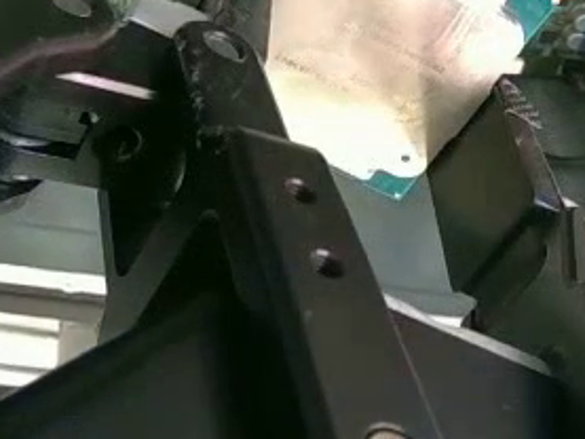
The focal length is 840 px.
The distance from the camera to the spot at pixel column 296, row 328 is 7.1 cm.
Measured from the camera, the spot at pixel column 368, row 108 is 14.8 cm away.
Of the pair the spot at pixel column 11, row 148 and the spot at pixel column 231, row 22, the one farther out is the spot at pixel column 231, row 22.
The camera is separated from the spot at pixel column 273, row 17 by 13.7 cm.
From the spot at pixel column 296, row 328 to the spot at pixel column 579, row 218 it is 6.4 cm.
In the real scene, the spot at pixel column 368, row 108 and the spot at pixel column 117, row 115 are separated by 5.5 cm, point to point.
In this image, the depth of the spot at pixel column 579, row 218 is roughly 12.0 cm.
Seen from the camera, the spot at pixel column 117, row 115 lies at a depth of 10.6 cm.
